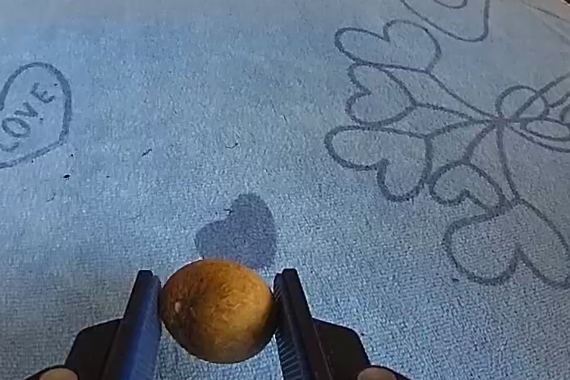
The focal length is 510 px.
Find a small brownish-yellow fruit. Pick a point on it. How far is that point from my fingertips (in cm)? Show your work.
Where the fingertips would meet: at (216, 286), depth ≈ 13.1 cm
Small brownish-yellow fruit: at (214, 304), depth ≈ 10.7 cm
Ahead = object depth − fingertip depth = 10.7 − 13.1 = -2.4 cm
Right of the fingertips ≈ 0.0 cm
Down from the fingertips ≈ -0.2 cm
Distance = √(ahead² + right² + down²) = √((-2.4)² + 0.0² + (-0.2)²) = 2.4 cm
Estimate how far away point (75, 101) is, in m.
0.244
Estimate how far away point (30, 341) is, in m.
0.147
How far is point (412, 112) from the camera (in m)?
0.245
